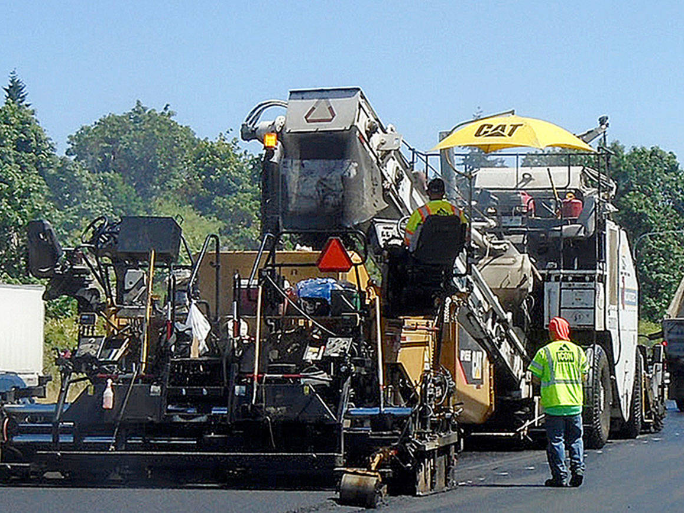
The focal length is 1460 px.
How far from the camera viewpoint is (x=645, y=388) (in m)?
19.8

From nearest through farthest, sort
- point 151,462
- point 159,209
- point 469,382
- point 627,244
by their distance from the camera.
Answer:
point 151,462, point 469,382, point 627,244, point 159,209

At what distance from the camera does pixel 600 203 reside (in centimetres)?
1763

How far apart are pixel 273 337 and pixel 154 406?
1293mm

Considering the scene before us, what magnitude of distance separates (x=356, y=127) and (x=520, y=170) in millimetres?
6791

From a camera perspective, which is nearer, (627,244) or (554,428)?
(554,428)

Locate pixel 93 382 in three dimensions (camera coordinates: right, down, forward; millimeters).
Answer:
(-2026, 1027, 11906)

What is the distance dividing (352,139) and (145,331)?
7.72 ft

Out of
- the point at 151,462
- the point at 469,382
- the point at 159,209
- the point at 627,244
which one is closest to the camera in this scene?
the point at 151,462

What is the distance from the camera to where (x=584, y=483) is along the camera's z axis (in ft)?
42.3

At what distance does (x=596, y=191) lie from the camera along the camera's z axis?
59.0 ft

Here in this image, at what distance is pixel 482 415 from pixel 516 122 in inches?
138

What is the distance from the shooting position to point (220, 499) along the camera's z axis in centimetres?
1087

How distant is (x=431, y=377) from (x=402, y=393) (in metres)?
0.68

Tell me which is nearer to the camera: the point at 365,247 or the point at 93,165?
the point at 365,247

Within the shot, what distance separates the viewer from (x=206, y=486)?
11.7m

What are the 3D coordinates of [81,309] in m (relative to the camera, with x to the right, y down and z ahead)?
(-2.27, 0.47, 12.73)

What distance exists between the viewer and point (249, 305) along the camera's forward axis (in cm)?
1268

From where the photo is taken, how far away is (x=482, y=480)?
43.3 ft

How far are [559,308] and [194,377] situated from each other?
21.5 ft

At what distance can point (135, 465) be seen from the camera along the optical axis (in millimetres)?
11257

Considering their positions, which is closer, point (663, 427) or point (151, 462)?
point (151, 462)

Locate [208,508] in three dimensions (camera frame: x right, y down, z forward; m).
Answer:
(-0.94, 1.79, 10.37)
